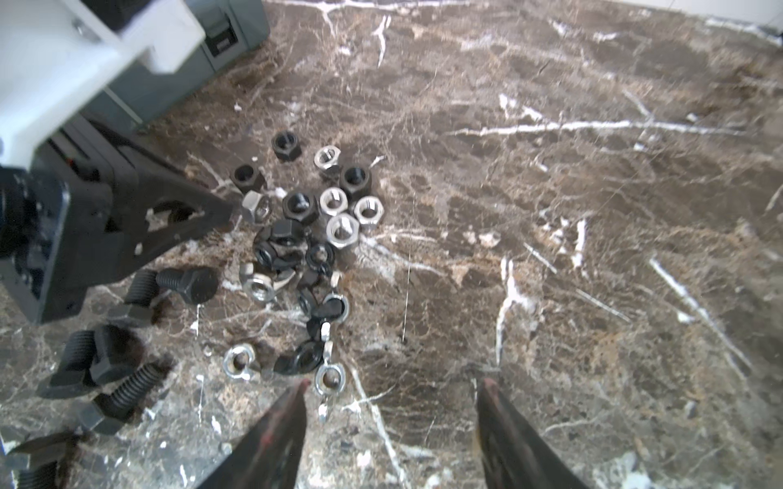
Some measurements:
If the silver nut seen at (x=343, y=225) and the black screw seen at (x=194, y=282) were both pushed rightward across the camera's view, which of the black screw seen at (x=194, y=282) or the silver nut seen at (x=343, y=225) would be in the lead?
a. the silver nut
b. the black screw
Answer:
a.
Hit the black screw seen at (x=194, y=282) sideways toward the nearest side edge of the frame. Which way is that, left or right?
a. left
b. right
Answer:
a.
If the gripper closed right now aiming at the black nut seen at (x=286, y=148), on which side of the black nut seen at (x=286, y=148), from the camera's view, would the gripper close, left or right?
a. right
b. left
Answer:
a.
